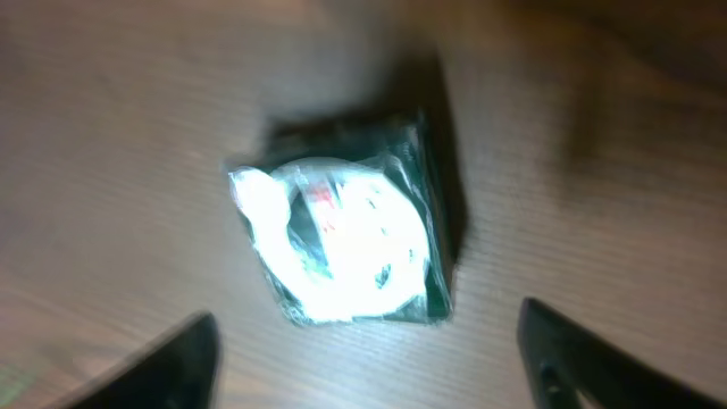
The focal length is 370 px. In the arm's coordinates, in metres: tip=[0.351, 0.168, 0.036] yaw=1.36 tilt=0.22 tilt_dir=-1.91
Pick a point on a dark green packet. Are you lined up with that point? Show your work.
Dark green packet: at (384, 145)
Where the gripper would land: (372, 298)
Error right in the image: about 0.003 m
Error up in the image: about 0.046 m
Image right, in the arm's axes = (cos(yaw), sin(yaw)) = (cos(1.36), sin(1.36)) = (0.209, 0.978)
Image up, in the arm's axes = (-sin(yaw), cos(yaw)) = (-0.978, 0.209)
Move = error right * image right + error up * image up = 0.003 * (0.209, 0.978) + 0.046 * (-0.978, 0.209) = (-0.044, 0.013) m
New position = tip + move = (0.351, 0.168) + (-0.044, 0.013) = (0.307, 0.181) m
Length of the move = sqrt((-0.044)^2 + 0.013^2) = 0.046 m
Lined up (within 0.02 m)? 0.046 >= 0.02, so no
